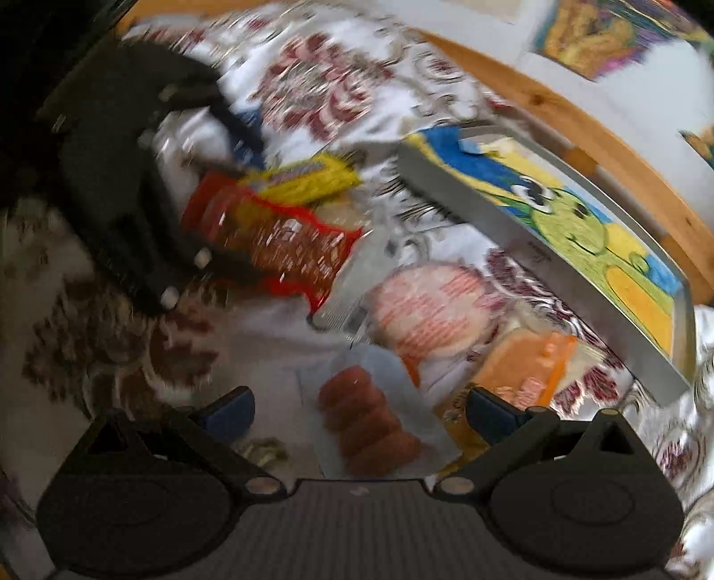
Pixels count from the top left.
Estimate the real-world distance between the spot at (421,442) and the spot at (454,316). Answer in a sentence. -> Taking depth into account, the spot at (421,442) and the spot at (454,316) are 7.3 cm apart.
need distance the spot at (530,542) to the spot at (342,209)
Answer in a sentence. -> A straight line from the spot at (530,542) to the spot at (342,209) would be 23.9 cm long.
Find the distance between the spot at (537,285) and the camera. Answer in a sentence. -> From where the picture was taken, the spot at (537,285) is about 23.4 cm away.
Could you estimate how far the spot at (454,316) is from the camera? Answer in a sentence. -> The depth of the spot at (454,316) is 18.1 cm.
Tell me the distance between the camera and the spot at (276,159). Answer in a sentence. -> The photo places the spot at (276,159) at a depth of 28.1 cm.
